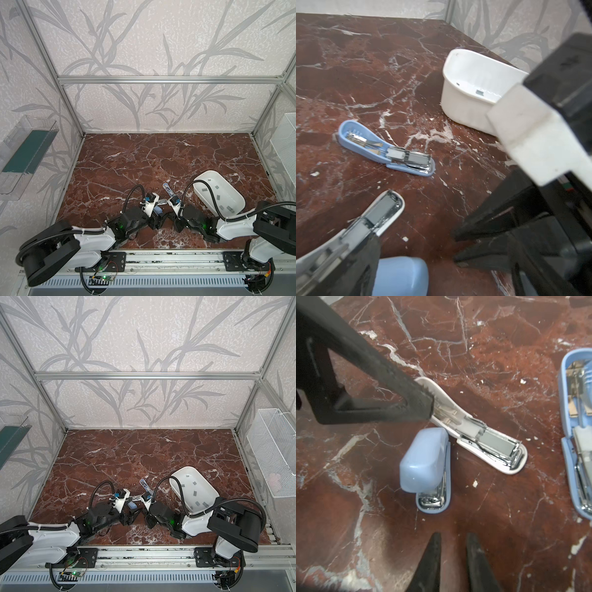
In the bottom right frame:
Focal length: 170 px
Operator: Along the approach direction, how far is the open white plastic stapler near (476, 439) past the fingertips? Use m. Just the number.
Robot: 0.063
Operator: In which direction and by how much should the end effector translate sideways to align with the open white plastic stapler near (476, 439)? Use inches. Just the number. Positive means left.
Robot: -0.9
